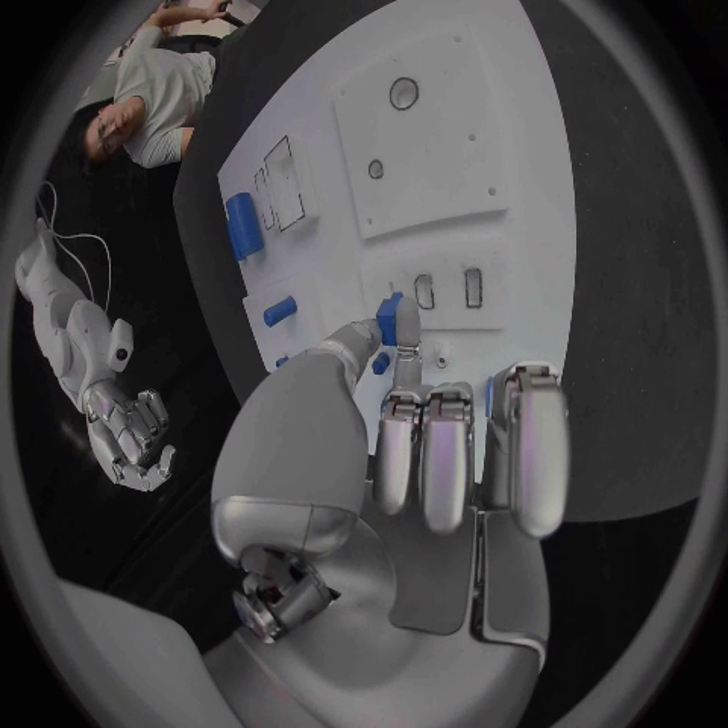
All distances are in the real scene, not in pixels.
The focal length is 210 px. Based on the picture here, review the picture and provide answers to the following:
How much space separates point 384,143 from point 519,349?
0.157m

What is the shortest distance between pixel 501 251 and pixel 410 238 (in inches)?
2.59

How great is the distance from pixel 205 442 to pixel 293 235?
2.194 feet

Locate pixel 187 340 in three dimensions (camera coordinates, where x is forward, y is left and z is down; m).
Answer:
(0.509, 0.563, -0.066)

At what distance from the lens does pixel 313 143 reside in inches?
5.50

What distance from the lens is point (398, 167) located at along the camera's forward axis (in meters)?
0.118

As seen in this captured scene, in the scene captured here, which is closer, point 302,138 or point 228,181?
point 302,138

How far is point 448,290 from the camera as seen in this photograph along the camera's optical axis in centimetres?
13.8

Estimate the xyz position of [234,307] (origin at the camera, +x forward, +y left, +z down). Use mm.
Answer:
(306, 223, -81)

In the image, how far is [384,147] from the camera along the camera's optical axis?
0.115m

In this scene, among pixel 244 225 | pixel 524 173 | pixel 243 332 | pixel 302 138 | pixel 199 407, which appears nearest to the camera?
pixel 524 173

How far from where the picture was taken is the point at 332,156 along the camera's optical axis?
0.140 meters

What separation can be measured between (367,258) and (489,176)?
4.16 inches

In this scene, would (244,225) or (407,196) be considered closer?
(407,196)

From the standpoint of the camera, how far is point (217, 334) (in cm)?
38.0

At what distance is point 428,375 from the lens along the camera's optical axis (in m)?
0.182

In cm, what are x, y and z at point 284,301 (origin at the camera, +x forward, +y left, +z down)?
(20.1, 8.4, -5.4)

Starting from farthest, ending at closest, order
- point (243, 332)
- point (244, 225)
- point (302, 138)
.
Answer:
1. point (243, 332)
2. point (244, 225)
3. point (302, 138)

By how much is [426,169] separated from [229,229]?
8.91 inches

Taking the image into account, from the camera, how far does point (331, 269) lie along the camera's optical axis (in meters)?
0.186

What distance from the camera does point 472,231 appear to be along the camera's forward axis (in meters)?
0.120

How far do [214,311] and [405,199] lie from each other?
0.405 m
